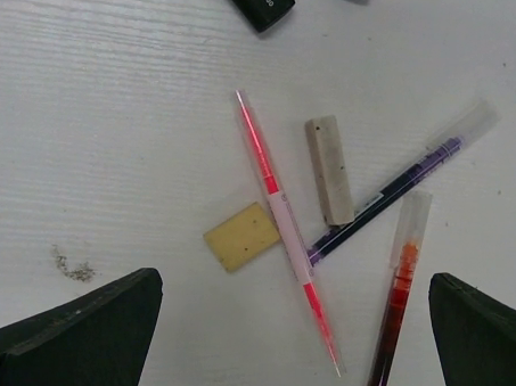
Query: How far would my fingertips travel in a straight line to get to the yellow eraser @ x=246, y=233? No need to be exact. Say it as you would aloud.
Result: three inches
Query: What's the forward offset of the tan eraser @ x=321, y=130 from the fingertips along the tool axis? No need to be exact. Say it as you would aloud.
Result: four inches
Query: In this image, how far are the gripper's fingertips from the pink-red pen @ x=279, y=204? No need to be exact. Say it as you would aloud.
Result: three inches
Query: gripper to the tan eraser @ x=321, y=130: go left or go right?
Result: right
